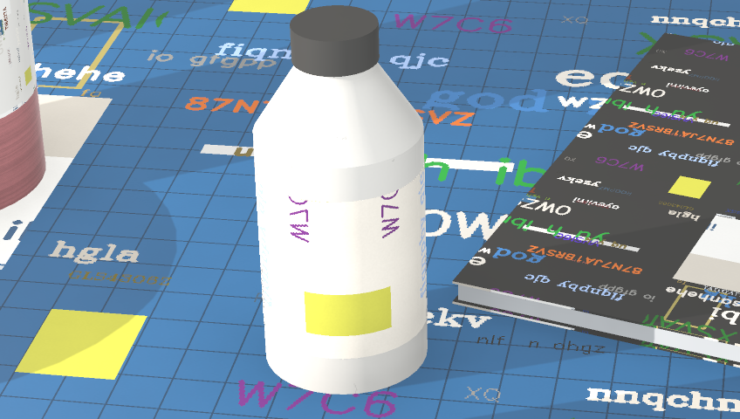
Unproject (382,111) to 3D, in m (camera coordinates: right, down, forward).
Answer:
(0.004, -0.033, 0.733)

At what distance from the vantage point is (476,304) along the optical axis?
0.82 meters

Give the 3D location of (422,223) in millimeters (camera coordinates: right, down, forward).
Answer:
(19, 5, 761)

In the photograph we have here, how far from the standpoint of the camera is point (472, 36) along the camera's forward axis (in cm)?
103.5

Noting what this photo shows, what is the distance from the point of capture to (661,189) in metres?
0.88

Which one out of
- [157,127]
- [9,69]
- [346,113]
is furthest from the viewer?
[157,127]

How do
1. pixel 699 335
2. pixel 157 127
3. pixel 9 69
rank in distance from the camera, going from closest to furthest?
pixel 699 335
pixel 9 69
pixel 157 127

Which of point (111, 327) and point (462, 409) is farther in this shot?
point (111, 327)

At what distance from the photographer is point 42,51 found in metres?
1.03

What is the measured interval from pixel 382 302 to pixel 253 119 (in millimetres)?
228

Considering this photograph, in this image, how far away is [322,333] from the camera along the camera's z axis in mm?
759

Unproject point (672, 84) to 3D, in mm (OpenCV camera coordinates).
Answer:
(134, -55, 961)

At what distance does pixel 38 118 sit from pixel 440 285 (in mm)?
196

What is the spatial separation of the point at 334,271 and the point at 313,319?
2.2 cm

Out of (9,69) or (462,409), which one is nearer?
(462,409)

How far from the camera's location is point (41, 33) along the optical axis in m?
1.05

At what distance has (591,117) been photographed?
0.96 meters

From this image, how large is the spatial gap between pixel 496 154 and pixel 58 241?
0.629 feet

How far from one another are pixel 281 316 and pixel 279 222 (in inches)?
1.53

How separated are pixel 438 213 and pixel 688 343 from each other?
140 millimetres

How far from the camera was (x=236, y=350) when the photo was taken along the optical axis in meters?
0.80

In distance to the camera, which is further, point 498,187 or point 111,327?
point 498,187

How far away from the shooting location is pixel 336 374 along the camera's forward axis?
76.6 cm
